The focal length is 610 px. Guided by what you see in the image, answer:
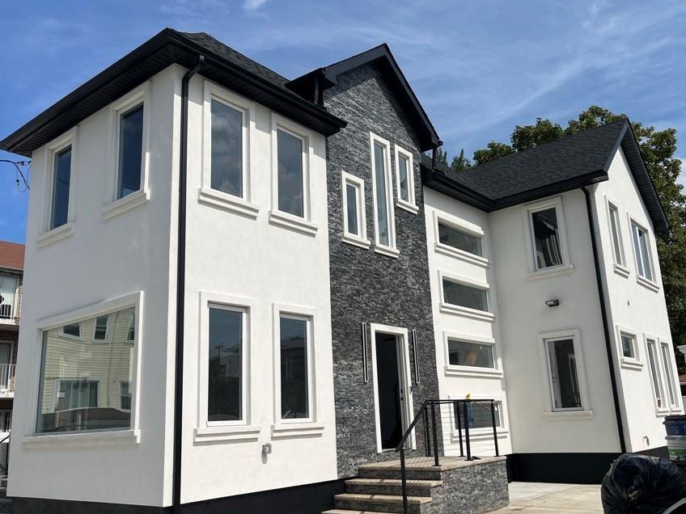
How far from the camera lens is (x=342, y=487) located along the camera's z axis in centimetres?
908

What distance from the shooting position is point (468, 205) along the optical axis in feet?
46.8

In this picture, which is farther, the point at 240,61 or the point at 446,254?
the point at 446,254

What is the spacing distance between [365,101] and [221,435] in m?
7.02

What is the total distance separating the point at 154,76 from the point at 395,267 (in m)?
5.33

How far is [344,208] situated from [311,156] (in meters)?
1.06

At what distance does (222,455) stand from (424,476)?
294 cm

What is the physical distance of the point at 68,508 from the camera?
8.16 m

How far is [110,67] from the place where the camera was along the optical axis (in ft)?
27.7

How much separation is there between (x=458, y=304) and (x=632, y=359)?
4.00m

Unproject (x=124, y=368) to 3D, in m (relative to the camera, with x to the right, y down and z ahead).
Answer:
(-2.78, 1.43, 7.86)

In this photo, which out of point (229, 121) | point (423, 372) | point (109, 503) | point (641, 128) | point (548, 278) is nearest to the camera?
point (109, 503)

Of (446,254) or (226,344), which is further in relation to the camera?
(446,254)

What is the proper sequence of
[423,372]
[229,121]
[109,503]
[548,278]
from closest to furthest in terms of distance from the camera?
[109,503] → [229,121] → [423,372] → [548,278]

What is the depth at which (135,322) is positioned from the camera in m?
7.76

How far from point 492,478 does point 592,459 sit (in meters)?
3.96

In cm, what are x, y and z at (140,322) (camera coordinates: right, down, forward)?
(-253, 82, 770)

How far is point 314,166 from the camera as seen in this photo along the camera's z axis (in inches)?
397

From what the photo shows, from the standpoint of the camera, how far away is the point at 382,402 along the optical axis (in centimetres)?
1059

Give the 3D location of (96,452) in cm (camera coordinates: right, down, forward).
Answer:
(-315, 252, 788)

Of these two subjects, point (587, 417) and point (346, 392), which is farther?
point (587, 417)

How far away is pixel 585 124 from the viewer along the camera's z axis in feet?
79.9

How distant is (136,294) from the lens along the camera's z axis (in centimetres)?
783
